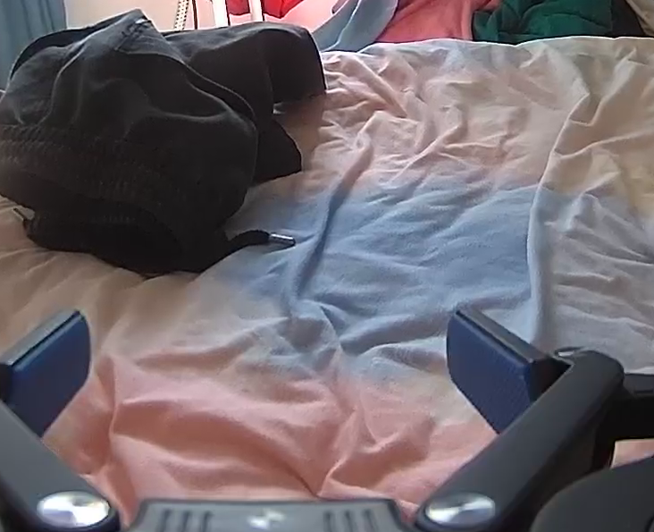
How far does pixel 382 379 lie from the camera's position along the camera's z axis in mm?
352

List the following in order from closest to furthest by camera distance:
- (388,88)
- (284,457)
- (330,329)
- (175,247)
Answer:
(284,457)
(330,329)
(175,247)
(388,88)

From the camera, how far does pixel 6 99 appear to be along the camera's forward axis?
49.9cm

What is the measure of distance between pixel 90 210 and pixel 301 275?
0.16 metres

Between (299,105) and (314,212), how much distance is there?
0.23 m

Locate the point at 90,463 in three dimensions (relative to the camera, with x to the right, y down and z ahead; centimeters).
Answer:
(-11.4, 10.1, 30.8)

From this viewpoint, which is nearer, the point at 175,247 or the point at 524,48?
the point at 175,247

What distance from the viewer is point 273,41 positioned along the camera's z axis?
1.996 ft

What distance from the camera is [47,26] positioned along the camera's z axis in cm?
182.2

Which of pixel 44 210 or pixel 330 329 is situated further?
pixel 44 210

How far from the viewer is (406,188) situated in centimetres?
54.1

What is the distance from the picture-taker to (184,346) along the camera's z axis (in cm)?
37.3

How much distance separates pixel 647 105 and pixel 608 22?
27.84 inches

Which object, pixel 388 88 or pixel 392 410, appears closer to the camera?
pixel 392 410

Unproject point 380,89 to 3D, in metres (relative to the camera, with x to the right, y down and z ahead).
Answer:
(0.060, -0.193, 0.718)

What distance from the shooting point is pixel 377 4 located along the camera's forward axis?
4.824 feet

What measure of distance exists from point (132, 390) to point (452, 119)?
1.444ft

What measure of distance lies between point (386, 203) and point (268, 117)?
0.14 meters

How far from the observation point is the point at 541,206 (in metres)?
0.48

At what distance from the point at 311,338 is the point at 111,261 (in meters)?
0.18

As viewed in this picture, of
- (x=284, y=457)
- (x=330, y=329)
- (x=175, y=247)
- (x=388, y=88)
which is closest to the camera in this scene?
(x=284, y=457)

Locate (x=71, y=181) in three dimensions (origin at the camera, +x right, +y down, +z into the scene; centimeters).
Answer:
(-18.7, -5.9, 46.1)

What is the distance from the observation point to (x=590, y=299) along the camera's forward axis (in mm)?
387
